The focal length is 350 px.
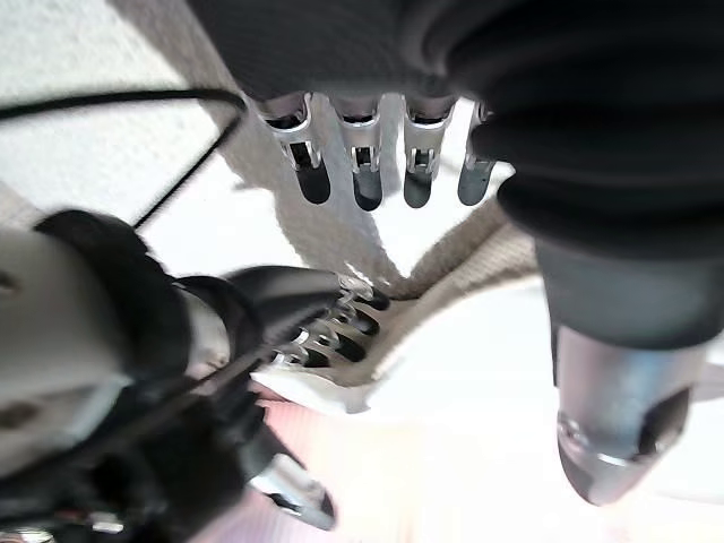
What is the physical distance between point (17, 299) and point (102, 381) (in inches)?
1.01

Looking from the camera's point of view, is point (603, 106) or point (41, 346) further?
point (41, 346)

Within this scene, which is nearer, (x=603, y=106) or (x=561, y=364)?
(x=603, y=106)

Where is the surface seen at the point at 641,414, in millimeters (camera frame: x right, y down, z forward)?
(60, 27, 78)

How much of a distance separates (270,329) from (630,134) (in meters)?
0.12

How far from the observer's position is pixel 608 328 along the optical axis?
0.07 metres

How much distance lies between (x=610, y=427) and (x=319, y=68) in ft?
0.34

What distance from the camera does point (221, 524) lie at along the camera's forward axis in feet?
0.33

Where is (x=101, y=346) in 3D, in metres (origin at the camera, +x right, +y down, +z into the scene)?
(-0.065, 0.013, 0.086)

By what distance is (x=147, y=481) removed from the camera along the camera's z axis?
0.10 meters

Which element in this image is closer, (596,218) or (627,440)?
(596,218)

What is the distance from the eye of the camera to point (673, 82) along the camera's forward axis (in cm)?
4.3

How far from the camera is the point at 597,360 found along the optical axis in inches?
2.95

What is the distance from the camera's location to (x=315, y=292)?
163 mm

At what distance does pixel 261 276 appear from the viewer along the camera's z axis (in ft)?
0.47

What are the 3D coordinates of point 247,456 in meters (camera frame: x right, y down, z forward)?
(-0.041, 0.056, 0.120)

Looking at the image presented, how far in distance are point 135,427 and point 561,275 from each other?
111 mm

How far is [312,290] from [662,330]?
0.13 m

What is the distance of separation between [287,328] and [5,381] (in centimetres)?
9.0

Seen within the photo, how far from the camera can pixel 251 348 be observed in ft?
0.42

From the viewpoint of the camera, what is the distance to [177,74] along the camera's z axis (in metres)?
0.20
